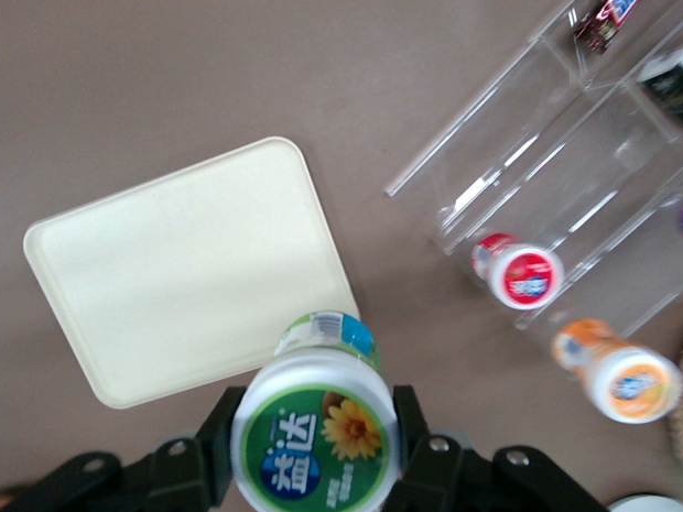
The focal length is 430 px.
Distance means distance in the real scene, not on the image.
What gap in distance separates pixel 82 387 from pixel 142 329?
0.130 m

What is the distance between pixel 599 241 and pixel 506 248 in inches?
8.48

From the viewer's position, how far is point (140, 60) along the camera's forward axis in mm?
500

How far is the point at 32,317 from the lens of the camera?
57.4 centimetres

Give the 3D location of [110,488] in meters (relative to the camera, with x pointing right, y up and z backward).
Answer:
(-0.053, -0.054, -0.098)

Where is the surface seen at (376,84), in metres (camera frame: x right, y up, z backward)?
(0.040, 0.198, -0.486)

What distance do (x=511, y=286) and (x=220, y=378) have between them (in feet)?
1.315

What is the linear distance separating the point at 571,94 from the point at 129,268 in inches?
22.60

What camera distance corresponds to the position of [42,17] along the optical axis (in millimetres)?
498

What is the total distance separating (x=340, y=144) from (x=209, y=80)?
171 mm

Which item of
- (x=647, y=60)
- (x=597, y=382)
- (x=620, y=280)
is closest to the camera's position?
(x=597, y=382)

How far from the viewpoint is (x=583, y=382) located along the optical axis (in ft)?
1.069

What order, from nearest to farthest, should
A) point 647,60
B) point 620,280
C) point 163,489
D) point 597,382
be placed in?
point 163,489 < point 597,382 < point 647,60 < point 620,280

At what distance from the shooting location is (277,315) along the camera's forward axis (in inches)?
21.55

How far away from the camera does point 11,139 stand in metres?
0.529

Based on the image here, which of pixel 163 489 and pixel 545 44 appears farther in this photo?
pixel 545 44

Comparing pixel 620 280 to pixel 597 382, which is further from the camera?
pixel 620 280

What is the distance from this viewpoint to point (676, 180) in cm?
47.9

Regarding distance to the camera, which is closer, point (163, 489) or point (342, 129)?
point (163, 489)

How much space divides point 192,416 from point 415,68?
0.533 m

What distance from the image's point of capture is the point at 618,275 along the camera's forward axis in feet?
1.661

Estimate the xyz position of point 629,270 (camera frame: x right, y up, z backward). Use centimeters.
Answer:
(35.0, -1.7, -50.4)

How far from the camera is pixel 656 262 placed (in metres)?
0.499
